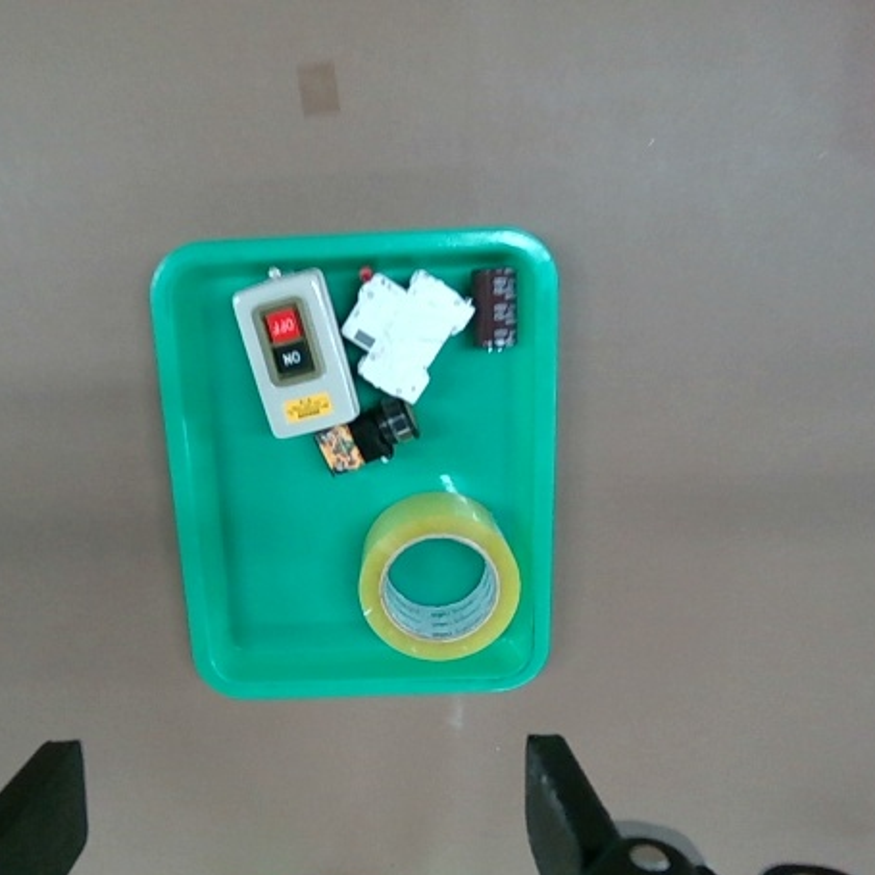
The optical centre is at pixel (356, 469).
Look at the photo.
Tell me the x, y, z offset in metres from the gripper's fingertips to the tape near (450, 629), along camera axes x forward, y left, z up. 0.370, -0.078, -0.052
